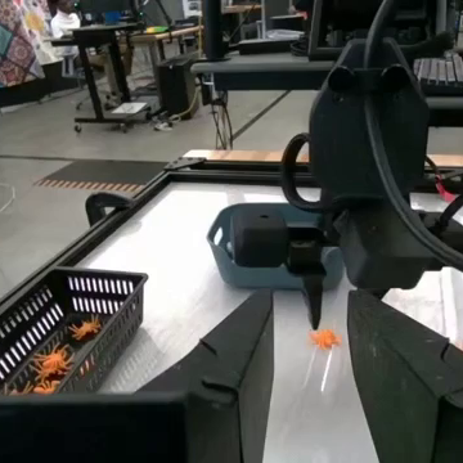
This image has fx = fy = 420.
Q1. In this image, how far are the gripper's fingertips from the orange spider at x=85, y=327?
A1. The fingertips are 36.7 cm from the orange spider at x=85, y=327.

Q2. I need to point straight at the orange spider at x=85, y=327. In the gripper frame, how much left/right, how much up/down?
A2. Aligning the claw with the orange spider at x=85, y=327 in the tool frame takes 19.8 cm left and 17.1 cm down.

